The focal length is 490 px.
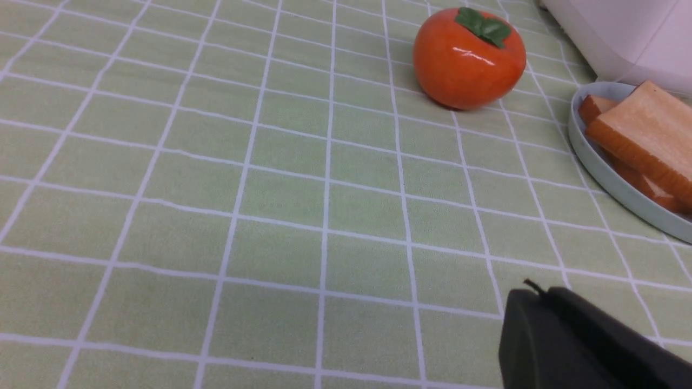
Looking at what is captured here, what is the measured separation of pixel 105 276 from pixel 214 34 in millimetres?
218

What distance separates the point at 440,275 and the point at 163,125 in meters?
0.176

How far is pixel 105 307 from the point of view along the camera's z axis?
0.647 feet

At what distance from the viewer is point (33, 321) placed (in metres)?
0.186

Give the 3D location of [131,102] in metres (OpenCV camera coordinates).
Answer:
(-0.126, -0.057, 0.286)

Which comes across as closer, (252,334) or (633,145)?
(252,334)

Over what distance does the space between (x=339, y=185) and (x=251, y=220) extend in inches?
2.36

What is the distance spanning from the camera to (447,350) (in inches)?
8.86

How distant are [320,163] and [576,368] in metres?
0.220

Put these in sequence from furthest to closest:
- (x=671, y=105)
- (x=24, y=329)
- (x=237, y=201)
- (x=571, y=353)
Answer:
1. (x=671, y=105)
2. (x=237, y=201)
3. (x=24, y=329)
4. (x=571, y=353)

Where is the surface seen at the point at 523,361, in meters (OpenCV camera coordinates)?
(0.035, 0.033, 0.099)

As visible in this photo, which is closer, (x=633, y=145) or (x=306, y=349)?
(x=306, y=349)

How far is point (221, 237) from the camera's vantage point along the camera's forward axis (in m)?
0.235

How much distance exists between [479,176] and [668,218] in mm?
129

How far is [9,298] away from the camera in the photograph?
18.9cm

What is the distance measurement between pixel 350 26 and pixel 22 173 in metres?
0.285

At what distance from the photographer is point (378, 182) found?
0.294 meters

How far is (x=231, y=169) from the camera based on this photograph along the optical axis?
269 millimetres

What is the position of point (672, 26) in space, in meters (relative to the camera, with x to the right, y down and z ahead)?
(0.268, -0.144, 0.403)

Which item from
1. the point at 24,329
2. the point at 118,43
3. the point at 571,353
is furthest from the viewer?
the point at 118,43

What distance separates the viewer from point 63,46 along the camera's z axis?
306 mm

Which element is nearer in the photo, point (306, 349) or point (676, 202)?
point (306, 349)

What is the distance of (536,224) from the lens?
306 millimetres
